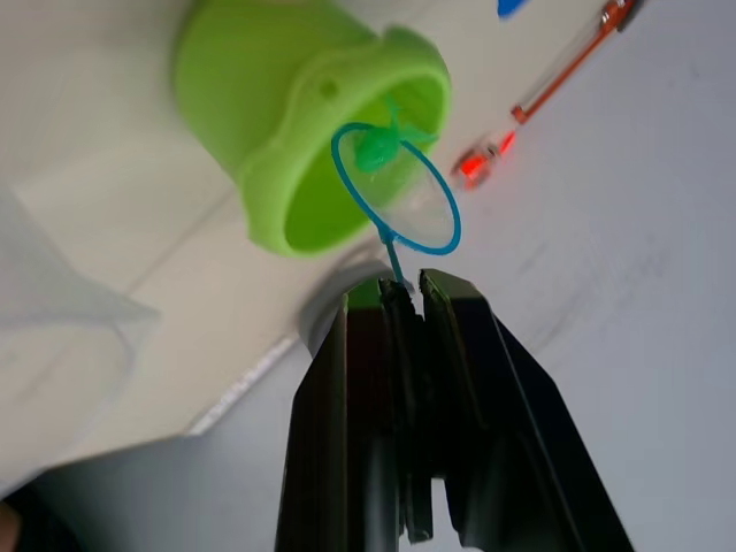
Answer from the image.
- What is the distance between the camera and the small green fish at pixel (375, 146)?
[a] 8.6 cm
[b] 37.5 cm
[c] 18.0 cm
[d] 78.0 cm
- c
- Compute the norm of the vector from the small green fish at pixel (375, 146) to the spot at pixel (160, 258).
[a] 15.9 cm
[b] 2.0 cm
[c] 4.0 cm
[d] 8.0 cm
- a
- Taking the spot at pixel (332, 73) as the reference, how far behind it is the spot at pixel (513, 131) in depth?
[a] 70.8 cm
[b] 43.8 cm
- b
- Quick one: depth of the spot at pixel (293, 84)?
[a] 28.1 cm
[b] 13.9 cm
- b
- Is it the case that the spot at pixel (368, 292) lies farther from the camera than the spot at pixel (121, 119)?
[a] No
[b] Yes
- a
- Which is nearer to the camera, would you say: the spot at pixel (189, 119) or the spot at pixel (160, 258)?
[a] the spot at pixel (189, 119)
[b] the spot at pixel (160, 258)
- a
